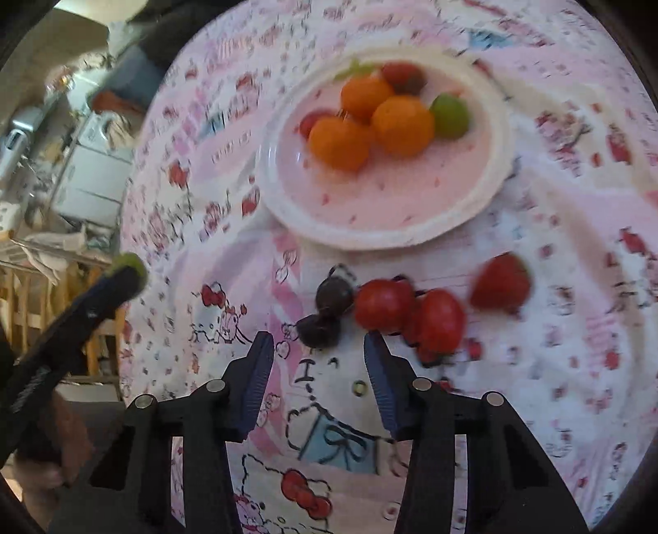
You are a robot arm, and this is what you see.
Looking from the camera, how much further away is the plate @ (x=370, y=213) than the strawberry @ (x=499, y=283) (inches)?

Measured from the camera, the plate @ (x=370, y=213) sits behind the strawberry @ (x=499, y=283) by 2.4 inches.

Looking from the camera, how much further away is the surface at (x=177, y=327) than the surface at (x=458, y=299) (inches)?

Measured from the camera, the surface at (x=177, y=327) sits behind the surface at (x=458, y=299) by 3.8 inches.

Let me know how far beyond the surface at (x=320, y=334) the surface at (x=244, y=263) sits along the viewing direction. Answer in inches.

How much farther the surface at (x=244, y=263) is than the surface at (x=320, y=334) from the camera: 1.8 inches.

Find the depth of the surface at (x=247, y=477). Answer in inches.

The camera is separated from the surface at (x=247, y=477) by 5.5 inches.

The surface at (x=518, y=158) — depth (inches)?

From the lens, the surface at (x=518, y=158) is about 4.5 inches away.

Give me the range from the camera to the surface at (x=351, y=432). Answer in inches.

The surface at (x=351, y=432) is at a depth of 4.9 inches.

From the plate @ (x=370, y=213), how far is the strawberry @ (x=499, y=283) (inches)?

Going straight from the plate @ (x=370, y=213) to the strawberry @ (x=499, y=283) covers 3.7 inches.

